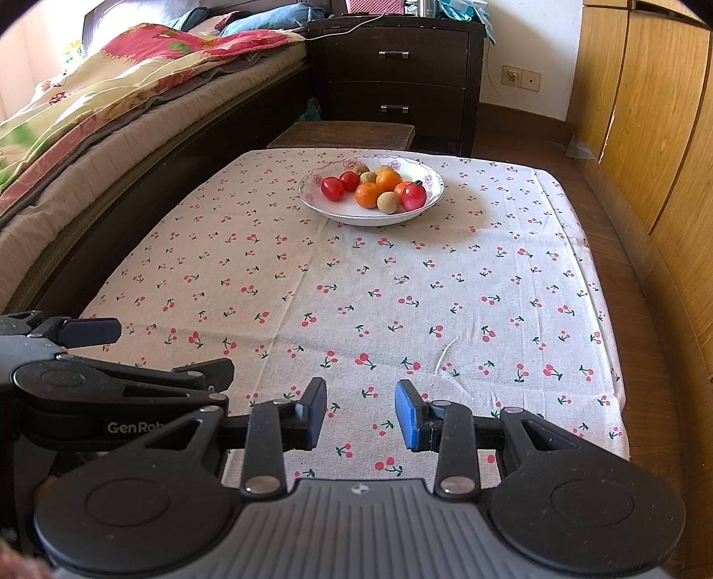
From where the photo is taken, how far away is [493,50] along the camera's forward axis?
0.976m

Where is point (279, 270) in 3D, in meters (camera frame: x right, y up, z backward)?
(-0.085, 0.042, -0.346)

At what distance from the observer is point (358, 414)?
0.239m

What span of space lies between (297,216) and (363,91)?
80.2 cm

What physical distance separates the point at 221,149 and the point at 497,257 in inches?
22.50

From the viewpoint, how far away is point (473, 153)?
1059mm

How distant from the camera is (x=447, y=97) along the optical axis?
0.885 metres

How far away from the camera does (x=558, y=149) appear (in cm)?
113.3

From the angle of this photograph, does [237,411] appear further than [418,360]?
No

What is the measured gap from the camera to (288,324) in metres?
0.295

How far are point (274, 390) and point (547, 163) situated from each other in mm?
1291

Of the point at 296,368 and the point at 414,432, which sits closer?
the point at 414,432

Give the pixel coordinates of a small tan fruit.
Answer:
[388,201]

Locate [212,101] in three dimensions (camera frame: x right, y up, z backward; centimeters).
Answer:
(-29.0, 41.2, -51.5)

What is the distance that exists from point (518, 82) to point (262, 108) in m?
1.092

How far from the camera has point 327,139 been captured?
1.943 feet

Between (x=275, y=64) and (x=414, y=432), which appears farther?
(x=275, y=64)

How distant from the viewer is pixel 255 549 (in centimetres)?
3.9
